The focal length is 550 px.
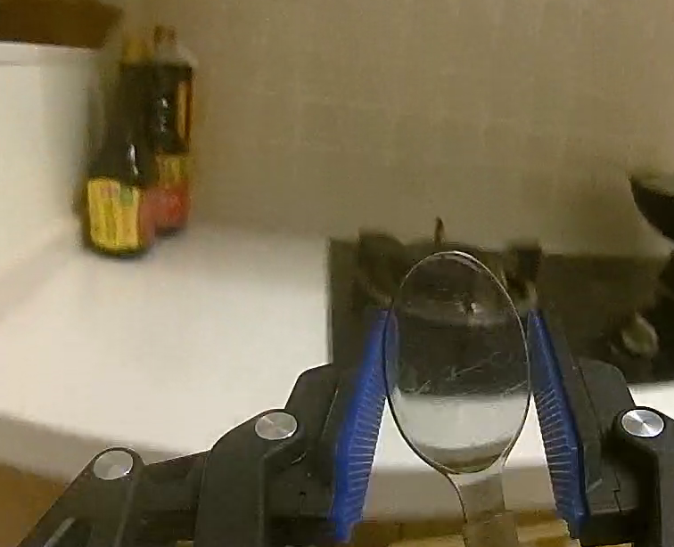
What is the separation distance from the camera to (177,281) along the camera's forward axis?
61.7 centimetres

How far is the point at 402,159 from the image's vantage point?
862 millimetres

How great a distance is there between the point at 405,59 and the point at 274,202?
0.311m

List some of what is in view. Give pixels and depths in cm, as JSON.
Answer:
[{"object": "white countertop", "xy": [178, 310], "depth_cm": 55.0}, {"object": "shiny metal spoon", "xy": [459, 363], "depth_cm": 12.7}]

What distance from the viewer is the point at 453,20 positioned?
0.783 m

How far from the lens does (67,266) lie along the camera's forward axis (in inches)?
24.01

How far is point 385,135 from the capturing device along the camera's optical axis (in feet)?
2.783

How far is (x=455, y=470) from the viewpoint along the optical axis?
11.9 cm

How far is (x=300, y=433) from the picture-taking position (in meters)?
0.090

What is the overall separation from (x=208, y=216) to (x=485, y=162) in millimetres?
466

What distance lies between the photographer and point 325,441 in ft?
0.297

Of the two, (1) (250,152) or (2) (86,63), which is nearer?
(2) (86,63)

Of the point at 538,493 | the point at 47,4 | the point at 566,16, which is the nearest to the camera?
the point at 538,493

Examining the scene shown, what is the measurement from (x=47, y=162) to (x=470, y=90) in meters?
0.634

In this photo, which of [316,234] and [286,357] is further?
[316,234]

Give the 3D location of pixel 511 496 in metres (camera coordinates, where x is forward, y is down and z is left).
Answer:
(0.360, 0.165, -0.116)

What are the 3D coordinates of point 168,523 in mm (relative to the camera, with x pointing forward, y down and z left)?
(77, 39, 28)

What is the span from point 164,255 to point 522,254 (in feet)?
1.486
